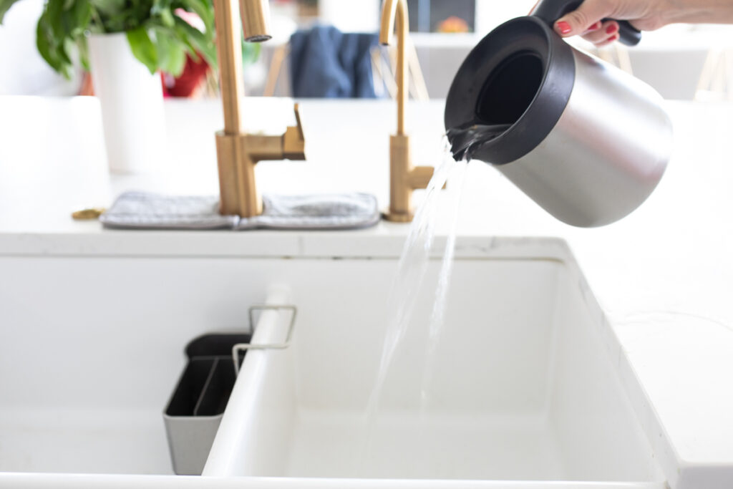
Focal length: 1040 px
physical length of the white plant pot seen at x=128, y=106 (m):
0.2
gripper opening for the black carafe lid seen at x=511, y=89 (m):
0.1
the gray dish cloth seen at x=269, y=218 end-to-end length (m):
0.3
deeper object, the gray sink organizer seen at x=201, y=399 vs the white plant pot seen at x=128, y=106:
white plant pot
